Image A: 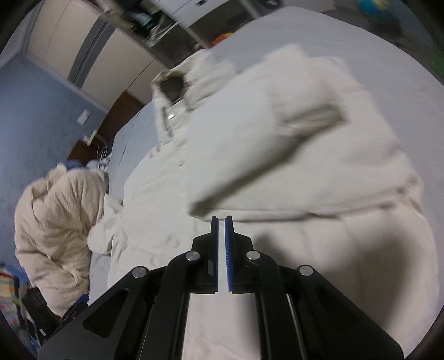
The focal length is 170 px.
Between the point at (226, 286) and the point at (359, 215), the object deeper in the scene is the point at (226, 286).
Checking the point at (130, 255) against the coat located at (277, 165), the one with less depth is the coat located at (277, 165).
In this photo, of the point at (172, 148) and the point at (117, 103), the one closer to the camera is the point at (172, 148).
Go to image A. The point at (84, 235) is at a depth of 61.3 cm.
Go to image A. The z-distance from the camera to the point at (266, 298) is 5.1 cm.
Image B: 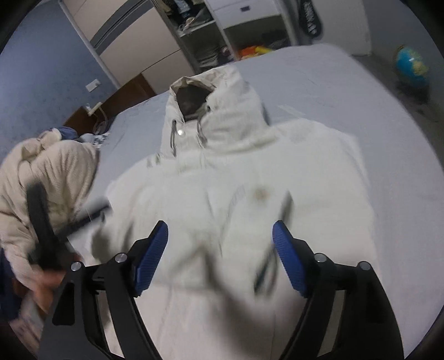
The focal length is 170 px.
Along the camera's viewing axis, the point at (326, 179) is 19.4 cm out.
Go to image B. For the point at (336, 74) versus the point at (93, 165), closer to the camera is the point at (336, 74).
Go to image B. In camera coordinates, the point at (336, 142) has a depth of 21.2 cm.
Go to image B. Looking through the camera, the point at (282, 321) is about 12.1 cm away.
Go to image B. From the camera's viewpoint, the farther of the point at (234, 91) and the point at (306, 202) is the point at (234, 91).
